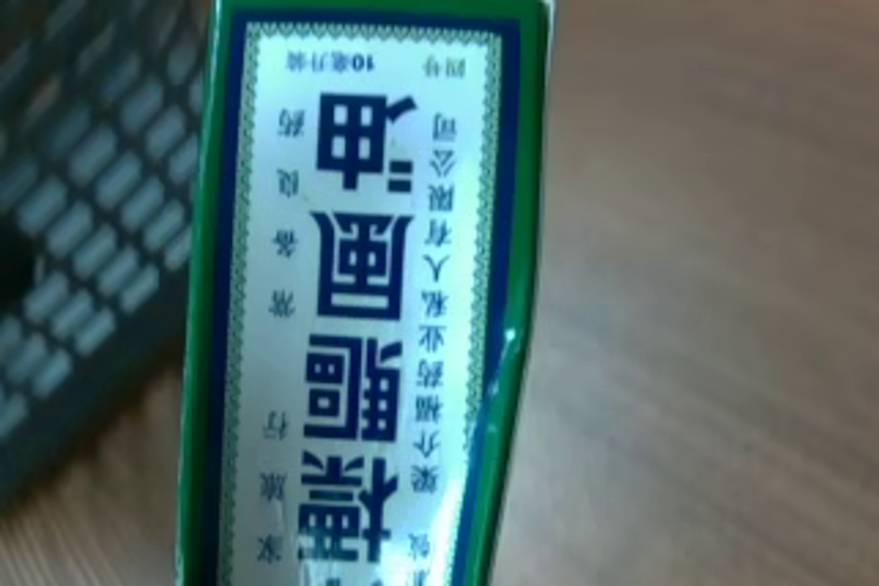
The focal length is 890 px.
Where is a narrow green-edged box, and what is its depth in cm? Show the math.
Pixel: (368, 214)
Edges: (186, 421), (511, 440)
Span in the image = sqrt((511 - 186)**2 + (440 - 421)**2) = 326 px
True span ~ 2.7 cm
Distance = focal length * true span / span in the image = 890 * 2.7 / 326 = 7.4 cm
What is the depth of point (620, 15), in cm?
51.4
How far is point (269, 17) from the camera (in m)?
0.07
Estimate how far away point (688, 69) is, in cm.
47.9
